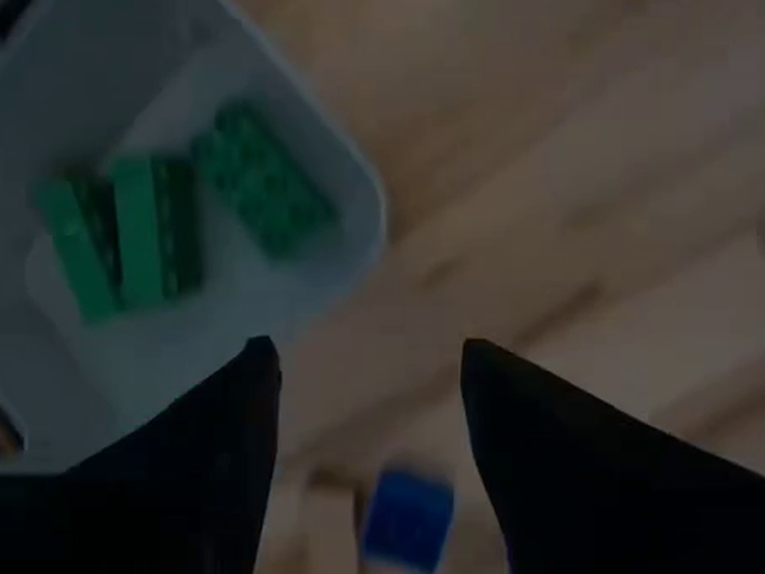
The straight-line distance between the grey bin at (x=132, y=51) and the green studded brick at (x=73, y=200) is 2.7in.
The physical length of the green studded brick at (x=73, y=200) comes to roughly 2.4in.
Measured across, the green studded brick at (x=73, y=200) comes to 1.0in.
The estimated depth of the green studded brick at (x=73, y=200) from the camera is 9.3in.
